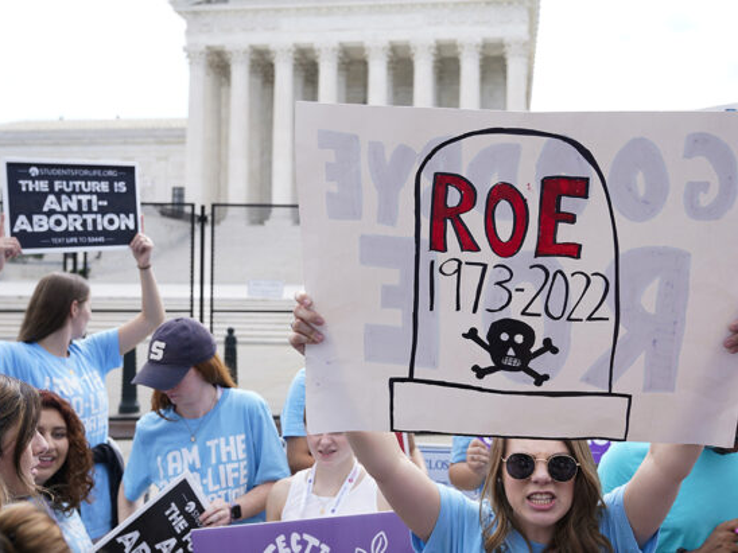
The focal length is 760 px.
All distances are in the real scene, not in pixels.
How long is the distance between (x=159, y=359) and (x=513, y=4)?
1720 inches

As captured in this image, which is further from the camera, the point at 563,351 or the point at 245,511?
the point at 245,511

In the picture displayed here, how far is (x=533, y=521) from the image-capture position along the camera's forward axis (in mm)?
1986

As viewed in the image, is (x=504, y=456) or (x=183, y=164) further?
(x=183, y=164)

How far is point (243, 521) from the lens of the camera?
3.18m

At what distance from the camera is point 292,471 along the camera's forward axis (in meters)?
3.73

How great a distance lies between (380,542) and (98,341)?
243cm

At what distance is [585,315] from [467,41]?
144 feet

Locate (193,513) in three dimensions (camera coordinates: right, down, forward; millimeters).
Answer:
(-626, 847, 2751)

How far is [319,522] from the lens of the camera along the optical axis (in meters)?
2.43

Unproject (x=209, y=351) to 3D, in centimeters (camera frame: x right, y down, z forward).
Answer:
(-68, 32, 326)

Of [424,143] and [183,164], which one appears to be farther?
[183,164]

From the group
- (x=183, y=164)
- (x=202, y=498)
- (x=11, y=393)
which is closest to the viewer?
(x=11, y=393)

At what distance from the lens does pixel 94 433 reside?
380 centimetres

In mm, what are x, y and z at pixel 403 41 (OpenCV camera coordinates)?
(1990, -13567, 43830)

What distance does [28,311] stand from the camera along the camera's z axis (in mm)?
3939

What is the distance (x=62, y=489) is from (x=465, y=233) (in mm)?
1957

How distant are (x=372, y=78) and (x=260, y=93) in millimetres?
7733

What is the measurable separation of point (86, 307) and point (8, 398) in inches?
77.4

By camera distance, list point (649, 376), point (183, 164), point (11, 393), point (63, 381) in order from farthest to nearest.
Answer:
1. point (183, 164)
2. point (63, 381)
3. point (11, 393)
4. point (649, 376)

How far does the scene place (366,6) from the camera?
1729 inches

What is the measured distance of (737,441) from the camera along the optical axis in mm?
2374

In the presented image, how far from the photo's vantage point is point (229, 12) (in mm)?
45122
